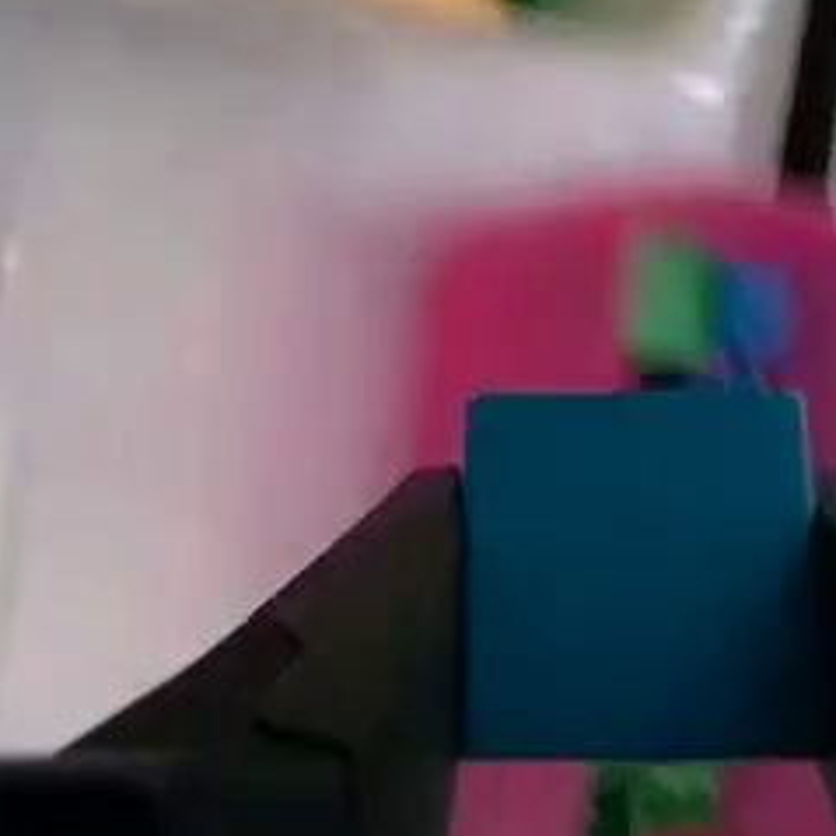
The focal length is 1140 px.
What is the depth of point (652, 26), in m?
0.193
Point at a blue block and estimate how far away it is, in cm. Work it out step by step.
Pixel: (634, 596)
Endpoints: (633, 391), (646, 762)
Size in the image = √((646 - 633)² + (762 - 391)²) = 371 px
Actual size ≈ 2.9 cm
Depth = focal length · actual size / size in the image = 1140 · 2.9 / 371 = 8.9 cm
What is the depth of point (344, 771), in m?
0.058
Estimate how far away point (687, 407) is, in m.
0.093
